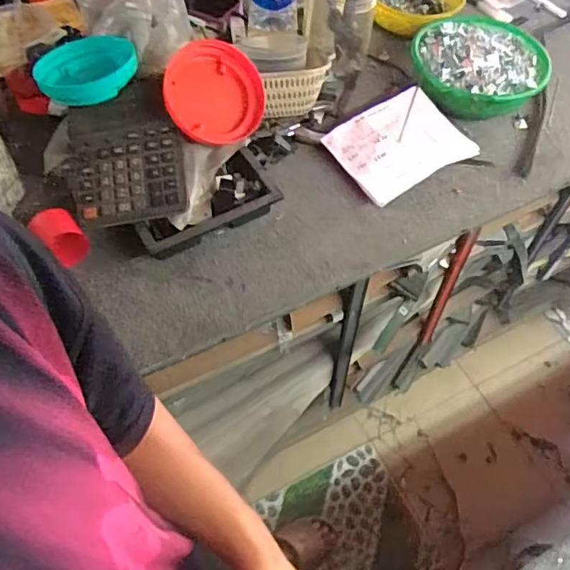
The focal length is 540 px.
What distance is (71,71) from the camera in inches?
31.14

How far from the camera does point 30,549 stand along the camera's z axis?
25.9cm

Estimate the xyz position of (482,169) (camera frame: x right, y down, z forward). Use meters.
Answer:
(0.316, -0.184, 0.860)

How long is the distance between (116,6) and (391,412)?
1.315m

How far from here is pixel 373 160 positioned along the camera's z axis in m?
0.831

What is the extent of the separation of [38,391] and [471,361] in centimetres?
164.3

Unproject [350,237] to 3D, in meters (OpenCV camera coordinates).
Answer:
(0.095, -0.068, 0.784)

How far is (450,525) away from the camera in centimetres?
147.8

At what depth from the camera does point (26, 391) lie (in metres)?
0.276

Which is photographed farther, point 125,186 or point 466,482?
point 466,482

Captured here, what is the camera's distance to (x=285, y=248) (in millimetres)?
777

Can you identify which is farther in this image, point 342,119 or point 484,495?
point 484,495

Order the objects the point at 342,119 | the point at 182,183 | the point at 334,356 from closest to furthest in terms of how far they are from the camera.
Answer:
the point at 182,183, the point at 342,119, the point at 334,356

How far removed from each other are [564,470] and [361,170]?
1.220m

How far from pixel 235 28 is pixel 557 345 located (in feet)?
4.800

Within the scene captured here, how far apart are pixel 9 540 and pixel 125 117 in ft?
2.073

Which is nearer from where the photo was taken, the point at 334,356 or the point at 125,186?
the point at 125,186

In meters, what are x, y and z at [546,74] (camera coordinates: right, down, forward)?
(0.424, -0.342, 0.872)

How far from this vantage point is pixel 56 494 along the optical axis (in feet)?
0.915

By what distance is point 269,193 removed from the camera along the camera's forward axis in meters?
0.767

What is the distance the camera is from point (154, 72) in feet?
2.586

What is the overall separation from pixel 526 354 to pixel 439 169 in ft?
3.826

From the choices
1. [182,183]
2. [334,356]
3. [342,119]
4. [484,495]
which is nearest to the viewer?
[182,183]
